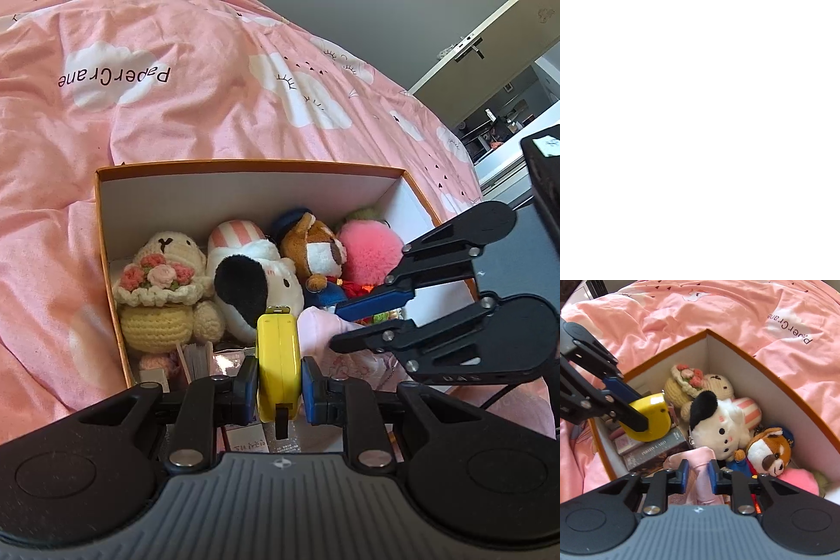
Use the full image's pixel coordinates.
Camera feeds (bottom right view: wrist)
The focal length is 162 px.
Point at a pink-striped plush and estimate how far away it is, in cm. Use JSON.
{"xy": [747, 409], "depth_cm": 22.1}
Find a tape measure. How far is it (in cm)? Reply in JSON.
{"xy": [653, 418], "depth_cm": 15.7}
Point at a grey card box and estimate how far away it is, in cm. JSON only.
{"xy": [657, 452], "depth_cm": 20.5}
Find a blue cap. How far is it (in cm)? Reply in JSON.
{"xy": [788, 436], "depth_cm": 20.1}
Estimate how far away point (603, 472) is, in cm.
21.7
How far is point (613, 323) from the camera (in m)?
0.299
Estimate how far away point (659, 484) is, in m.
0.080
